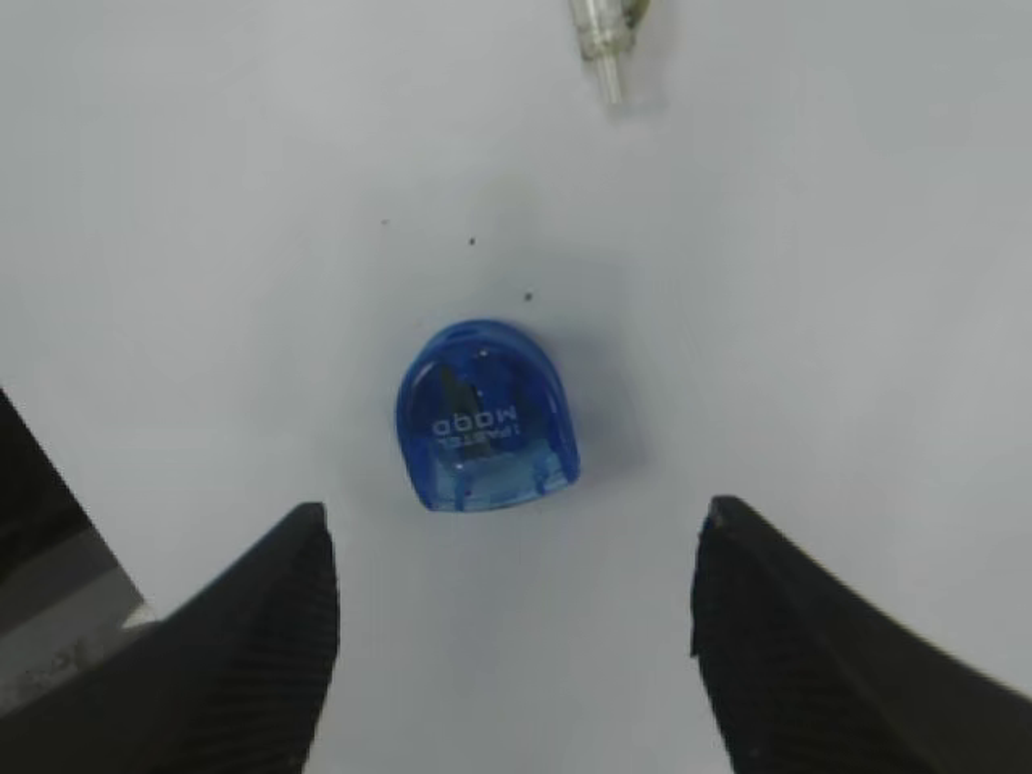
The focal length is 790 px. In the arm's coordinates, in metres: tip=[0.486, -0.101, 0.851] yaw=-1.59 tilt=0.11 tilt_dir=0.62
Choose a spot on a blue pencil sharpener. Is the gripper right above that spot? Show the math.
Blue pencil sharpener: pixel (486, 416)
Where the gripper would land: (522, 406)
Gap right in the picture ≈ -0.008 m
Gap up in the picture ≈ -0.002 m
Picture right, in the arm's axes = (cos(yaw), sin(yaw)) = (cos(-1.59), sin(-1.59)) = (-0.019, -1.000)
Picture up, in the arm's axes = (-sin(yaw), cos(yaw)) = (1.000, -0.019)
Move = gap right × picture right + gap up × picture up = -0.008 × (-0.019, -1.000) + (-0.002) × (1.000, -0.019) = (-0.002, 0.008) m
Target = tip + move = (0.486, -0.101) + (-0.002, 0.008) = (0.484, -0.093) m
Distance to move = √((-0.002)² + 0.008²) = 0.008 m
Lined up (within 0.02 m)? 0.008 < 0.02, so yes
